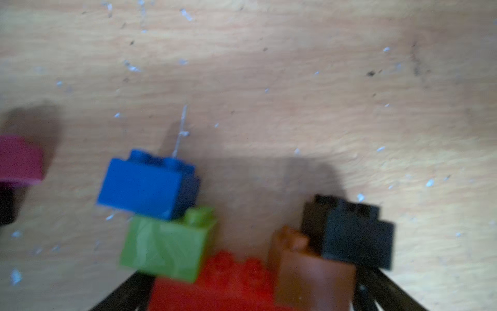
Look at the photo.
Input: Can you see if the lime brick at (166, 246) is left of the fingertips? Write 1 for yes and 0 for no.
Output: 1
